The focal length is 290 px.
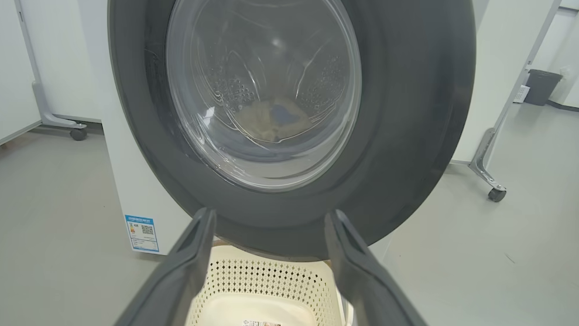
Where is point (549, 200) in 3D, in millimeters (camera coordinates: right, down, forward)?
(1081, 157, 1221)

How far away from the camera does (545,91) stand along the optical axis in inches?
118.76

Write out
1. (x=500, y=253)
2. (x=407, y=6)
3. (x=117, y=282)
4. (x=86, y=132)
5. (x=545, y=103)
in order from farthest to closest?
(x=545, y=103) → (x=86, y=132) → (x=500, y=253) → (x=117, y=282) → (x=407, y=6)

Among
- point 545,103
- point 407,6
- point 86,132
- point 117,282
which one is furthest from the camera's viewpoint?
point 545,103

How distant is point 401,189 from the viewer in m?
0.296

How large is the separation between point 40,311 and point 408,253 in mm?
911

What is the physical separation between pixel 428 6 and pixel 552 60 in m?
3.956

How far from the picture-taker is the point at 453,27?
0.760ft

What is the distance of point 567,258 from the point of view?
0.904 metres

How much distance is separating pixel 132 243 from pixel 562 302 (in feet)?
3.635

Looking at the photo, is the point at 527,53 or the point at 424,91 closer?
the point at 424,91

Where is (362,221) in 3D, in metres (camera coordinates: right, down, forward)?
(0.083, 0.068, 0.334)

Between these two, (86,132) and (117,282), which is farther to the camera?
(86,132)

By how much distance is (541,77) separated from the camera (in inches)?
117.05

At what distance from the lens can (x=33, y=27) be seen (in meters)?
1.007

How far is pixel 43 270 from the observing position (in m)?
0.615

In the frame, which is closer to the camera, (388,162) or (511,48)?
(388,162)

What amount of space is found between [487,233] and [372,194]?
0.890 m

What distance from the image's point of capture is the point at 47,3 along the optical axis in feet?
3.172

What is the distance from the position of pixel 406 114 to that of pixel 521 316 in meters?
0.734

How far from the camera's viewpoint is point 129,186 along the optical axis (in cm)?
57.2

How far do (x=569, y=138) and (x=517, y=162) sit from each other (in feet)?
3.230

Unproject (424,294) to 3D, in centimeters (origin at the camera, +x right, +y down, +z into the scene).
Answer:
(33.2, 32.5, 70.9)
